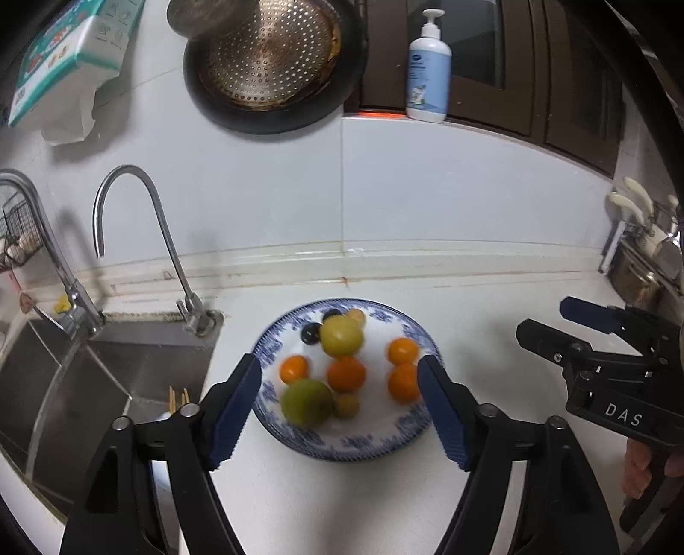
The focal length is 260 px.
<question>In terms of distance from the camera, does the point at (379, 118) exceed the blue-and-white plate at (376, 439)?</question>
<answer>Yep.</answer>
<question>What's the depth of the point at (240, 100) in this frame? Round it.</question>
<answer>22 cm.</answer>
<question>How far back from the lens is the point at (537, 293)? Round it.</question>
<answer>39 cm.</answer>
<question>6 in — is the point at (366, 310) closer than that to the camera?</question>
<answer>Nope.</answer>
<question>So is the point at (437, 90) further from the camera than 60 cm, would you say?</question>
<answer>Nope.</answer>
